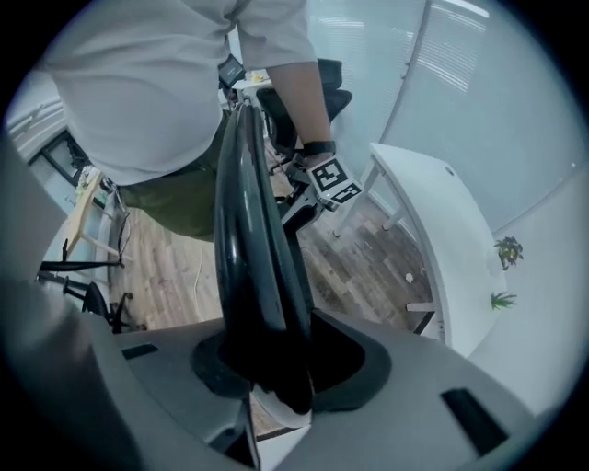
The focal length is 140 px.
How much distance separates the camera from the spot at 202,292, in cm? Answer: Approx. 95.7 cm.
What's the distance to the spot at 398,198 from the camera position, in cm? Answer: Approx. 39.6 cm.
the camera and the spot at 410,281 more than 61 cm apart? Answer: Yes.
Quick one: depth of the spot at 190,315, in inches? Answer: Approx. 34.6 in.
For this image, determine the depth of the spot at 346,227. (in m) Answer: Approx. 1.175 m.
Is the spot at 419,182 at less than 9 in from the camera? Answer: No.
